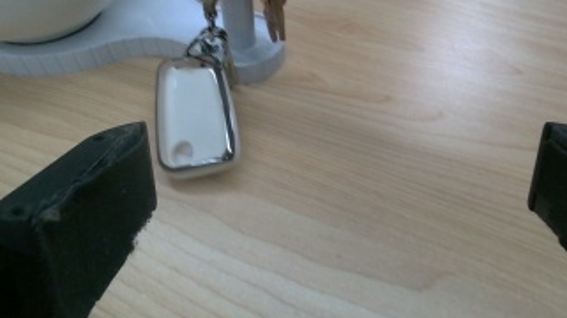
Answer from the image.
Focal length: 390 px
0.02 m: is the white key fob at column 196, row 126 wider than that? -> yes
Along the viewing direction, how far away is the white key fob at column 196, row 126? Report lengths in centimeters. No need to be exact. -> 19 cm
